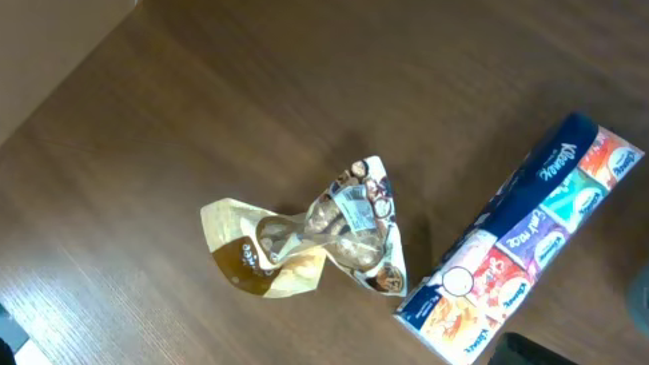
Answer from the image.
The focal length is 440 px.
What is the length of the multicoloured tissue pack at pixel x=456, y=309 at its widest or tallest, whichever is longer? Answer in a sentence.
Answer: Along its longest axis, the multicoloured tissue pack at pixel x=456, y=309 measures 10.5 inches.
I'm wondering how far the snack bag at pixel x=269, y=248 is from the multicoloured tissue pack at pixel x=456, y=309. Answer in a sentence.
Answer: From the multicoloured tissue pack at pixel x=456, y=309 to the snack bag at pixel x=269, y=248 it is 7.3 inches.
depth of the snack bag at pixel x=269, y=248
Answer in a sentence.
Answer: Looking through the camera, the snack bag at pixel x=269, y=248 is about 17.4 inches away.
